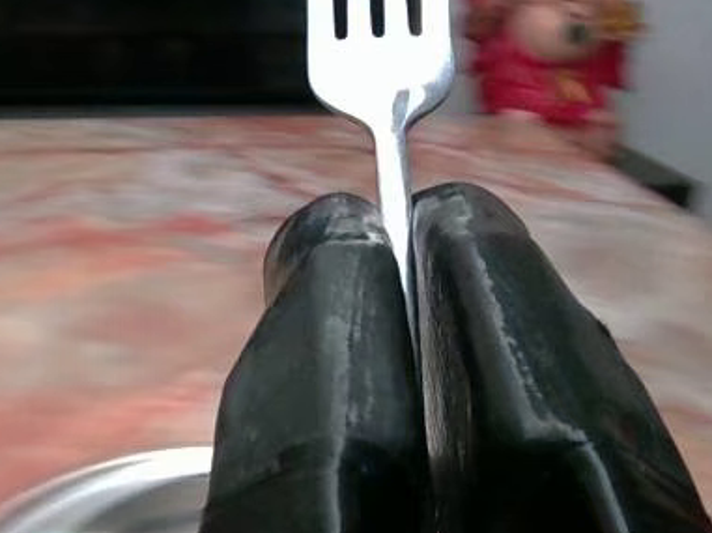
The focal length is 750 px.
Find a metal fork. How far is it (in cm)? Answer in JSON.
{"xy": [384, 81], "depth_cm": 11.5}
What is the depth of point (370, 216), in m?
0.09
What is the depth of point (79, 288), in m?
0.47
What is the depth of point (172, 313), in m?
0.45
